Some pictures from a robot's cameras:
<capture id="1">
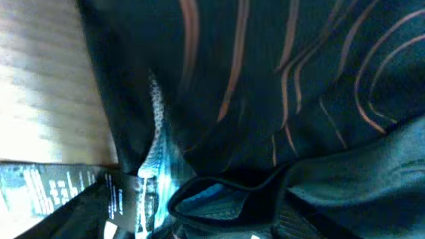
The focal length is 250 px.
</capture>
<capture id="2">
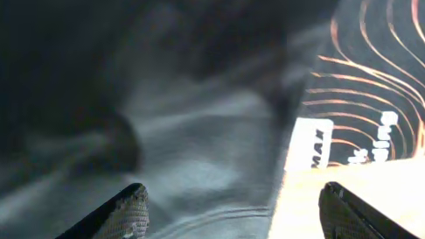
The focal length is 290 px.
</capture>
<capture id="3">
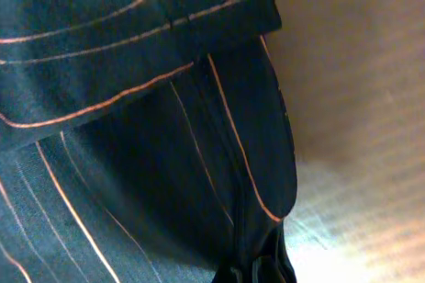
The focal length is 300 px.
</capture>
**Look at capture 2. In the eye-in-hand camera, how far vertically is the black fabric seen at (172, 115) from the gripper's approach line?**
Up 1.7 centimetres

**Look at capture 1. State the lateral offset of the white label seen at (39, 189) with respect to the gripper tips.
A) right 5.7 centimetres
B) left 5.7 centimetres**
B

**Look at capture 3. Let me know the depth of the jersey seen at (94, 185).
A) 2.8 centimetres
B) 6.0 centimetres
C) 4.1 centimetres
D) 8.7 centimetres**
D

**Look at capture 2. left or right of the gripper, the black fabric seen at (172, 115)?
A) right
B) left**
B

